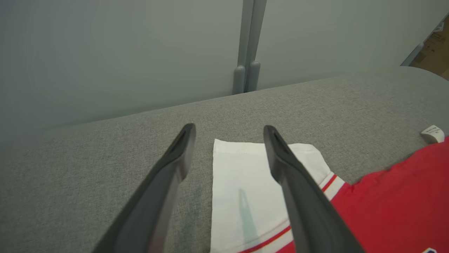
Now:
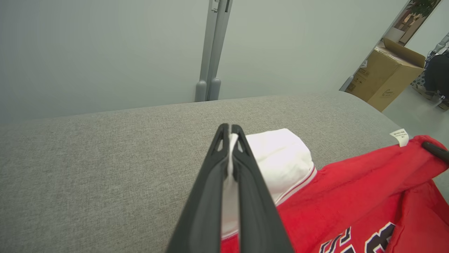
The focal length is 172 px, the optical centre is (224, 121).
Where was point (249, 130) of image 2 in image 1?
[301, 128]
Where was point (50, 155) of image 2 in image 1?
[102, 164]
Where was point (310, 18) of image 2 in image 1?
out of view
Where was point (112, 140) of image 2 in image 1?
[157, 146]
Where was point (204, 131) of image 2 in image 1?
[250, 132]
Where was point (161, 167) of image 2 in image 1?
[207, 177]
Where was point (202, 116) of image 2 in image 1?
[246, 113]
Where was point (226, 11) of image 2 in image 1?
out of view
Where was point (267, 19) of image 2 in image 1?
out of view
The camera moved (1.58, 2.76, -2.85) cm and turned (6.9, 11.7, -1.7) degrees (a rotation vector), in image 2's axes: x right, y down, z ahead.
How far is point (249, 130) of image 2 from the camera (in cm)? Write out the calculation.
In image 1: (301, 128)
Lens distortion: small
With the camera's turn undone = (301, 128) rotated by (-6.9, -11.7, 1.7) degrees = (262, 150)
Disparity in y = 150 - 130 = 20 px
Pixels from centre = 150 - 121 = 29 px
Depth = (focal length * move down - pixels from centre * move ahead) / disparity = (172 * 2.76 - 29 * (-2.85)) / 20 = (474.72 - (-82.65)) / 20 = 557.37 / 20 = 27.9 cm
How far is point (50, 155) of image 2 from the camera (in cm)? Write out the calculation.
In image 1: (102, 164)
Lens distortion: too large to triangulate
Depth by eye: about 18.2 cm
